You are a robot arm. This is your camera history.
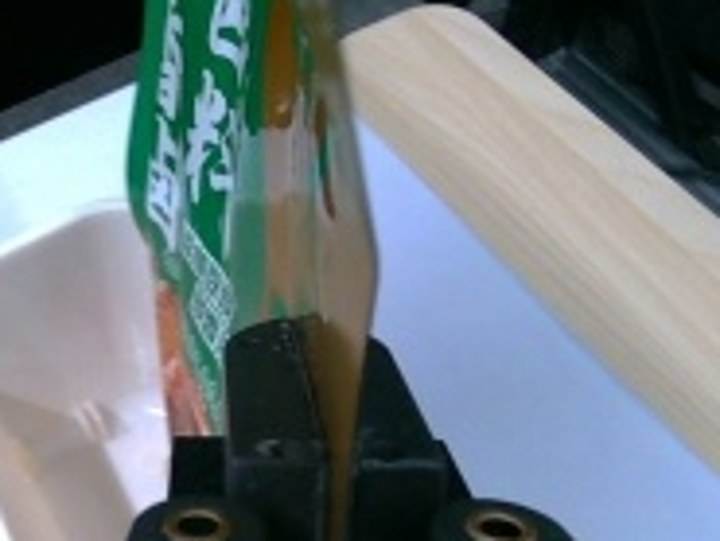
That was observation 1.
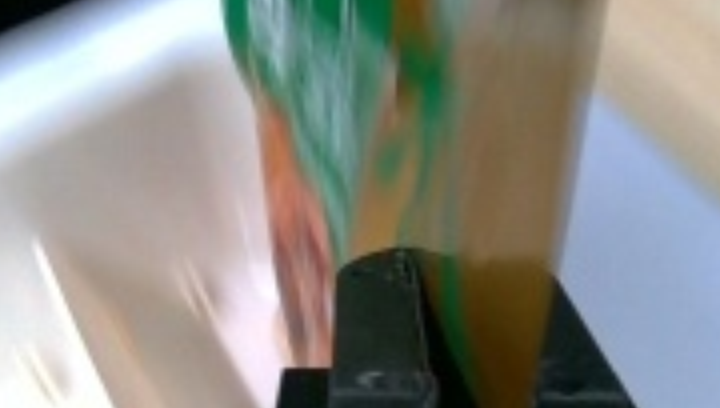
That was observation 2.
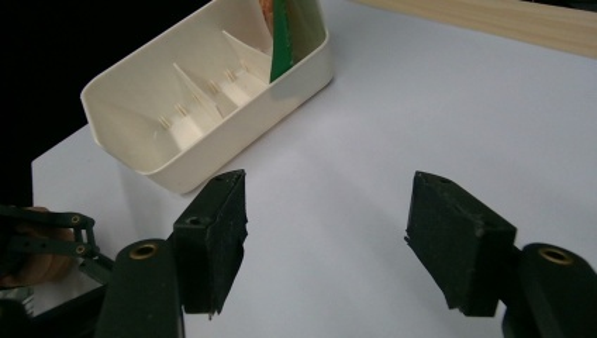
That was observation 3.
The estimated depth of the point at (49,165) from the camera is 44.0 cm.
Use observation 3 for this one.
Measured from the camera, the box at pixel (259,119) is 29.7 cm away.
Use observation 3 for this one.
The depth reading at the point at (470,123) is 24.3 cm.
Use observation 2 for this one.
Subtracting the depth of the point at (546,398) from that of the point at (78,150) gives 12.9 cm.
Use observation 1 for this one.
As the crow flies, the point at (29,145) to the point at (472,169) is 18.9 cm.
